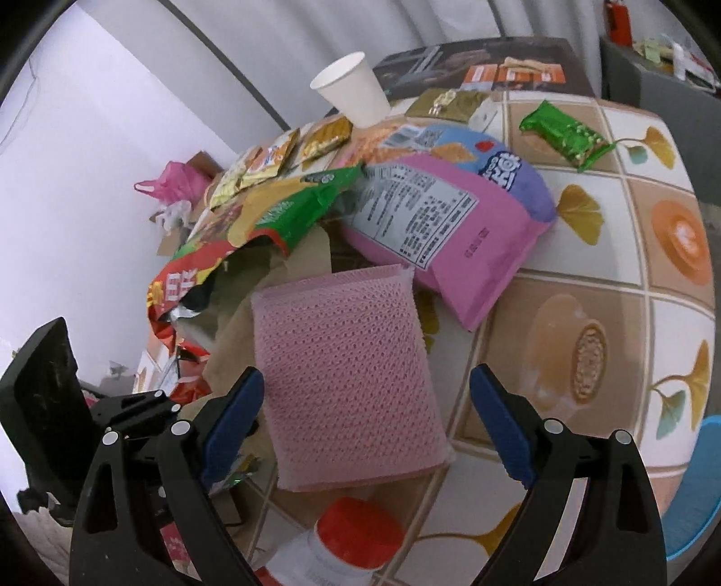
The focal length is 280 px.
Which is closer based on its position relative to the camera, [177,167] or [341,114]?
[341,114]

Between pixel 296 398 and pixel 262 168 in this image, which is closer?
pixel 296 398

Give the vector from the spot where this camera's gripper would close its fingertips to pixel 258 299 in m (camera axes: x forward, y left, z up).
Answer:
(0.002, 0.055, 0.034)

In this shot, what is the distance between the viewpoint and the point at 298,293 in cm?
12.8

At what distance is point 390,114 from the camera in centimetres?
28.0

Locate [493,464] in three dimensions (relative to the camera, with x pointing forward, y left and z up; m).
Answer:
(0.101, -0.059, -0.079)

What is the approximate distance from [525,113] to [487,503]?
0.29m

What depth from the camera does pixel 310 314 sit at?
0.12 meters

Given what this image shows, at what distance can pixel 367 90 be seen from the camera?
243 mm

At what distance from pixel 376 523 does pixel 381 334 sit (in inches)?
3.52

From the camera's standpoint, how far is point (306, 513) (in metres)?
0.13

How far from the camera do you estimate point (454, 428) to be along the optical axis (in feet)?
0.39

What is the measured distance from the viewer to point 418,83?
16.25 inches

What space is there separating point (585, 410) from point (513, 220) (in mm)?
105

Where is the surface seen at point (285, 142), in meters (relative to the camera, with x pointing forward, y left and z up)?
(0.358, 0.122, 0.230)

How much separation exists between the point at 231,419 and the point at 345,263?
0.466ft

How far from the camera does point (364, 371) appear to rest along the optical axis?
0.11m

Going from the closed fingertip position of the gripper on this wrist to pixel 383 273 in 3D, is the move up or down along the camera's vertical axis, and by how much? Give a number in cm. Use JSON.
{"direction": "up", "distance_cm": 4.6}

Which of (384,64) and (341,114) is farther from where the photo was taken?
(384,64)

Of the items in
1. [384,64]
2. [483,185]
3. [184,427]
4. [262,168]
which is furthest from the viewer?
[384,64]

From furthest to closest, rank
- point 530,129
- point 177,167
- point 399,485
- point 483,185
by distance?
point 177,167 > point 530,129 > point 483,185 > point 399,485

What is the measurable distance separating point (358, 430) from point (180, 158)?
1.51 metres

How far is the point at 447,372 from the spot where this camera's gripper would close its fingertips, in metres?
0.04

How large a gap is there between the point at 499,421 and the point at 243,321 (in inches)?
4.98

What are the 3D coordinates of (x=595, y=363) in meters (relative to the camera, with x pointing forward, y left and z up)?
(0.096, -0.110, -0.033)

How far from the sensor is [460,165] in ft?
0.53

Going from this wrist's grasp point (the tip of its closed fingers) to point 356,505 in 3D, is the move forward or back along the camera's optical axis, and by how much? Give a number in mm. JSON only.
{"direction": "back", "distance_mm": 27}
